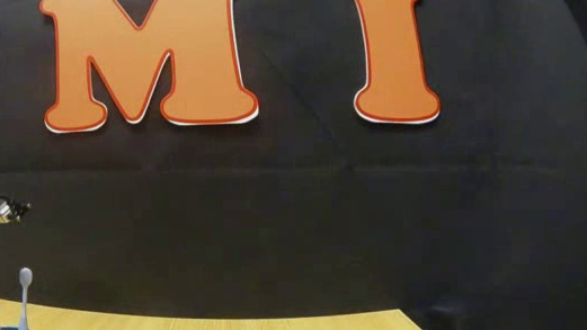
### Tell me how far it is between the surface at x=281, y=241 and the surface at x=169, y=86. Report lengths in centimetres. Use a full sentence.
The Euclidean distance from the surface at x=281, y=241 to the surface at x=169, y=86 measures 35.3 cm.

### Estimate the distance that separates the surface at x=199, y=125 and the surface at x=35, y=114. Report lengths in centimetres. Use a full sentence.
In the real scene, the surface at x=199, y=125 and the surface at x=35, y=114 are separated by 31.9 cm, point to point.

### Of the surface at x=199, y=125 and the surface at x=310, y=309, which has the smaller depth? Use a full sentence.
Of the surface at x=199, y=125 and the surface at x=310, y=309, the lower depth value goes to the surface at x=199, y=125.

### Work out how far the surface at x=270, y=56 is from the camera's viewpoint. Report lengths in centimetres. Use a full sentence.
Seen from the camera, the surface at x=270, y=56 lies at a depth of 56.4 cm.

